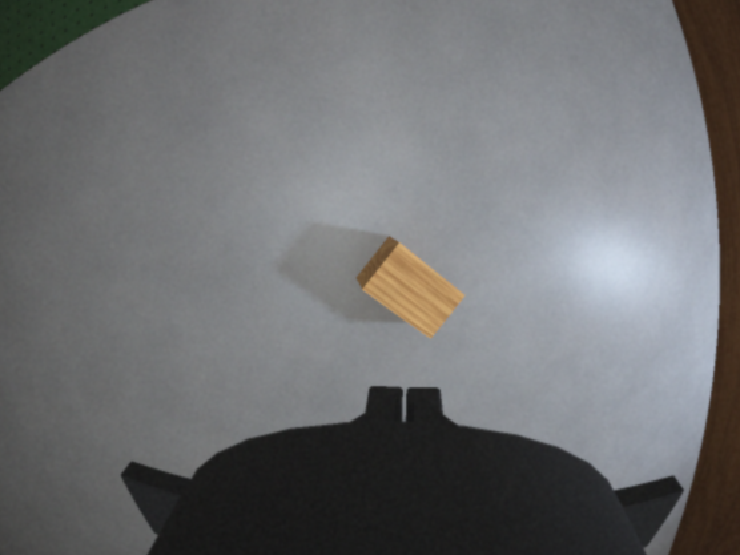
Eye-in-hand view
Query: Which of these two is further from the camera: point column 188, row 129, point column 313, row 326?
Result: point column 313, row 326
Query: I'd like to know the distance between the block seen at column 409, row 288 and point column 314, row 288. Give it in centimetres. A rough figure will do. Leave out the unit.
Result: 6
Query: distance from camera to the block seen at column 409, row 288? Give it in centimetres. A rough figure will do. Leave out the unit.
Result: 22
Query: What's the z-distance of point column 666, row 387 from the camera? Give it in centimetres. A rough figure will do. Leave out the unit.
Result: 33
